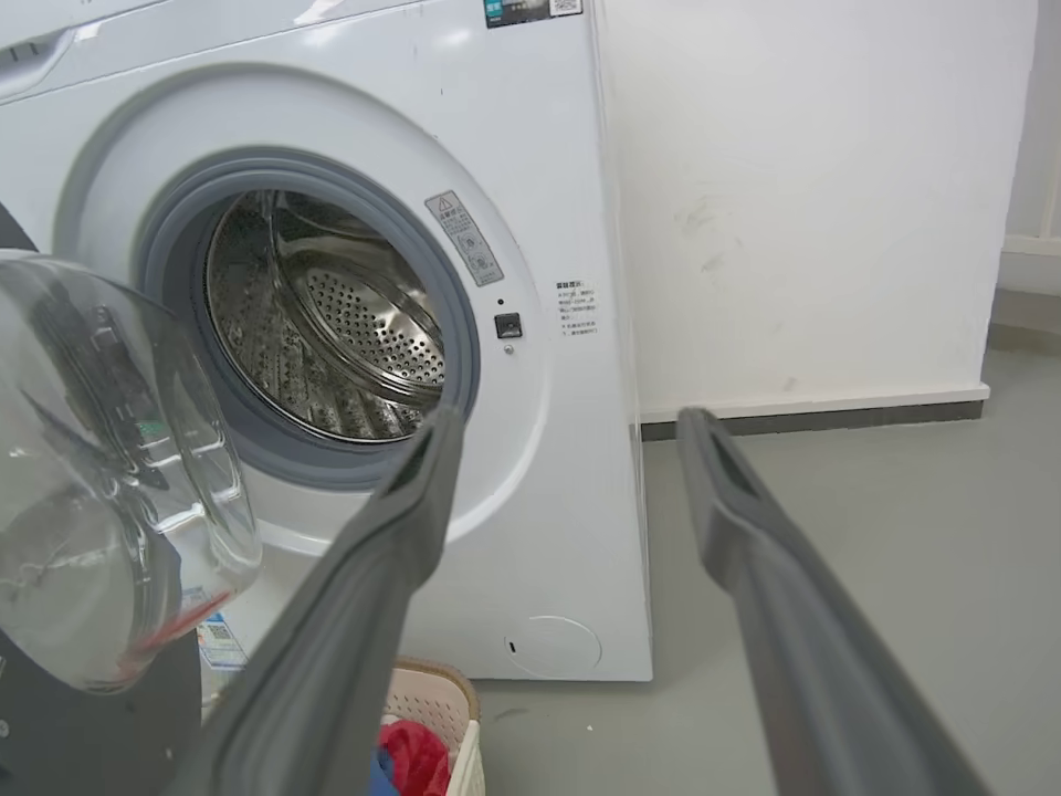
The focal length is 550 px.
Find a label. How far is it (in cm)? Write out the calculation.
Position in the image: (459, 224)
Opposite edges: (438, 195), (493, 281)
Size in the image = √((493 - 438)² + (281 - 195)²) = 102 px
Real size ≈ 8.0 cm
Distance from the camera = focal length · real size / size in the image = 550 · 8.0 / 102 = 43.1 cm
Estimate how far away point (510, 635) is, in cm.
63.7
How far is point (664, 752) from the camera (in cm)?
60.1
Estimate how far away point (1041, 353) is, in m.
1.264
